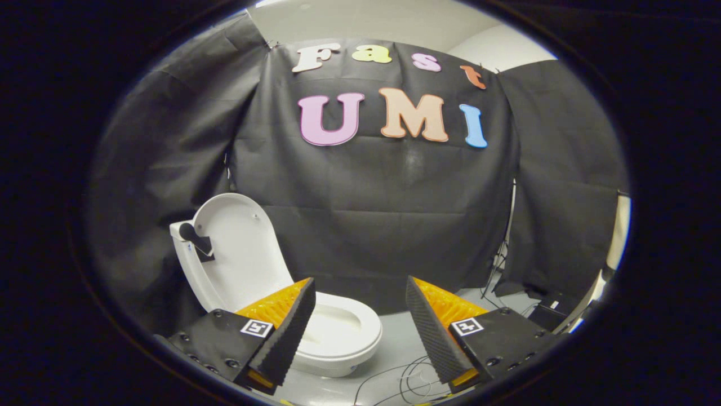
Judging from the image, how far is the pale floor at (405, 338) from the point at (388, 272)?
about 42.2 cm
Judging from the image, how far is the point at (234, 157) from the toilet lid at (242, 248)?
about 55.4 cm
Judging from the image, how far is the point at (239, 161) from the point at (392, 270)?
about 98.5 cm
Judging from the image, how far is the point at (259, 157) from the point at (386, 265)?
about 86.2 cm
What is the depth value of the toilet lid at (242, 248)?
about 50.6 cm
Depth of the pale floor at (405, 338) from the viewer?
about 67.7 cm
